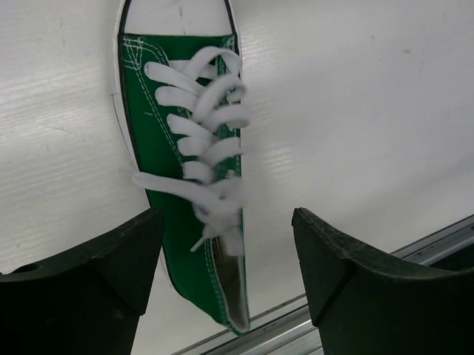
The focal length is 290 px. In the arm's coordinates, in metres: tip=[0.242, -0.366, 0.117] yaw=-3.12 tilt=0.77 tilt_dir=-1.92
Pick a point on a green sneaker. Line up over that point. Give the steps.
Green sneaker: pixel (180, 89)
Where the gripper would land: (215, 202)
Gap right in the picture ≈ -0.014 m
Gap up in the picture ≈ 0.066 m
Picture right, in the arm's axes = (cos(yaw), sin(yaw)) = (cos(-3.12), sin(-3.12)) = (-1.000, -0.022)
Picture up, in the arm's axes = (-sin(yaw), cos(yaw)) = (0.022, -1.000)
Move = gap right × picture right + gap up × picture up = -0.014 × (-1.000, -0.022) + 0.066 × (0.022, -1.000) = (0.015, -0.066) m
Target = tip + move = (0.242, -0.366) + (0.015, -0.066) = (0.257, -0.432) m
Distance to move = √(0.015² + (-0.066)²) = 0.068 m
Lined up to begin with (within 0.02 m)? 0.068 ≥ 0.02, so no
